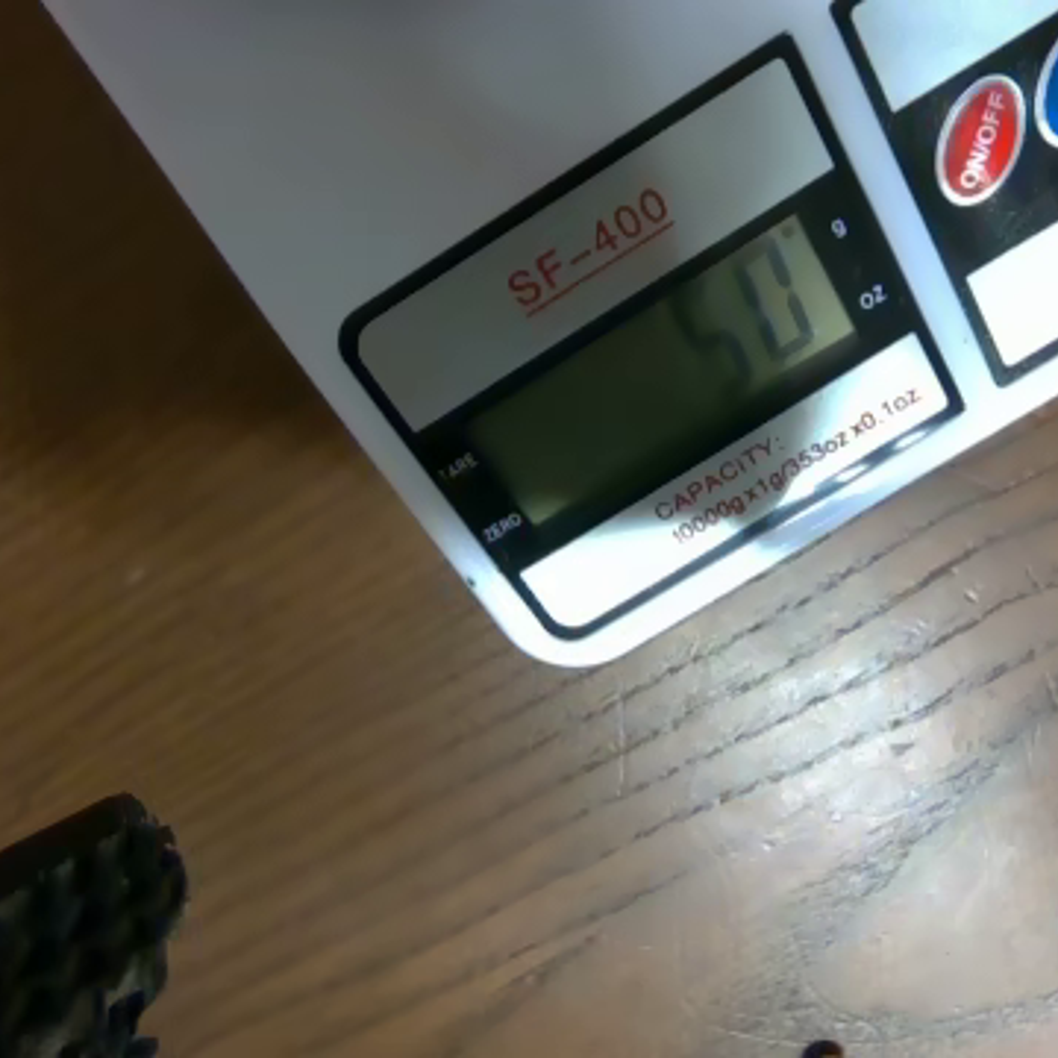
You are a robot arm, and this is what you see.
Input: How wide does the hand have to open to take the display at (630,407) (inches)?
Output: approximately 0.8 inches
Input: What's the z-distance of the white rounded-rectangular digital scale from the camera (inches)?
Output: approximately 4.9 inches
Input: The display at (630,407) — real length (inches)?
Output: approximately 2.1 inches
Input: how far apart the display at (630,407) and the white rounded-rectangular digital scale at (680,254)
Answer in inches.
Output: approximately 0.8 inches
